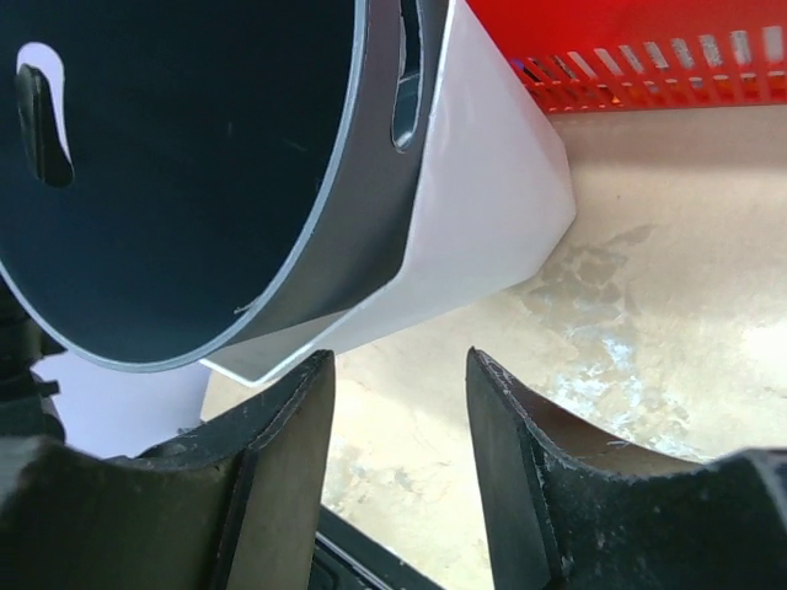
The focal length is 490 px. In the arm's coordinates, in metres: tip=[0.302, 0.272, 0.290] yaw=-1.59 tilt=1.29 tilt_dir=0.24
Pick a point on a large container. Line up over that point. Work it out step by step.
Large container: at (239, 140)
Spot straight below the gripper: (650, 416)
Gap right in the picture ~ -0.119 m
Gap up in the picture ~ 0.138 m
Picture right, in the arm's axes = (cos(yaw), sin(yaw)) = (cos(-1.59), sin(-1.59)) = (-0.019, -1.000)
Picture up, in the arm's axes = (-sin(yaw), cos(yaw)) = (1.000, -0.019)
Move = gap right * picture right + gap up * picture up = -0.119 * (-0.019, -1.000) + 0.138 * (1.000, -0.019) = (0.140, 0.116) m
New position = tip + move = (0.302, 0.272) + (0.140, 0.116) = (0.442, 0.388) m
Distance to move = sqrt(0.140**2 + 0.116**2) = 0.182 m
Lined up already (within 0.02 m)? 0.182 >= 0.02, so no
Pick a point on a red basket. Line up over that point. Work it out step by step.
Red basket: at (583, 55)
Spot straight below the gripper: (650, 416)
Gap right in the picture ~ 0.023 m, ignoring height (the point only appears left of the landing spot because of the viewpoint)
Gap up in the picture ~ 0.222 m
Picture right, in the arm's axes = (cos(yaw), sin(yaw)) = (cos(-1.59), sin(-1.59)) = (-0.019, -1.000)
Picture up, in the arm's axes = (-sin(yaw), cos(yaw)) = (1.000, -0.019)
Move = gap right * picture right + gap up * picture up = 0.023 * (-0.019, -1.000) + 0.222 * (1.000, -0.019) = (0.222, -0.027) m
New position = tip + move = (0.302, 0.272) + (0.222, -0.027) = (0.524, 0.245) m
Distance to move = sqrt(0.222**2 + (-0.027)**2) = 0.224 m
Lined up already (within 0.02 m)? 0.224 >= 0.02, so no
